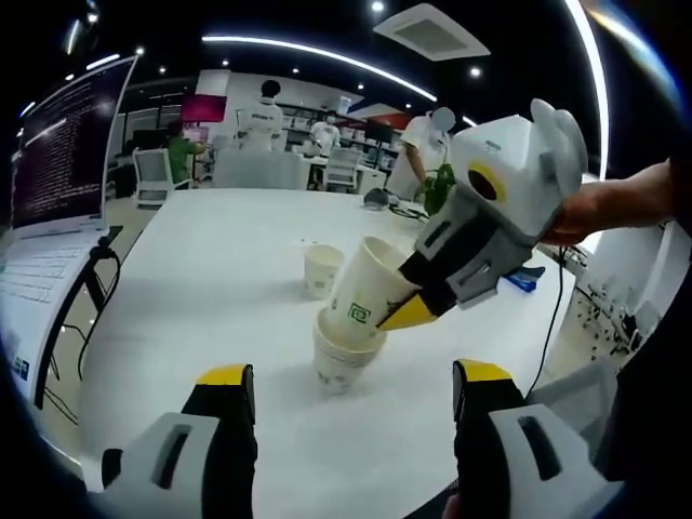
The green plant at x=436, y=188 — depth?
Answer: approx. 79.7 centimeters
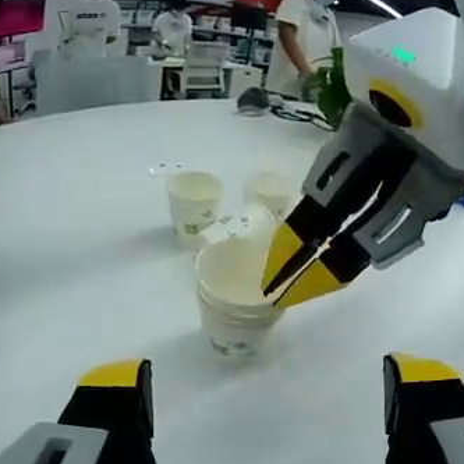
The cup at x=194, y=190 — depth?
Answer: approx. 36.8 centimeters
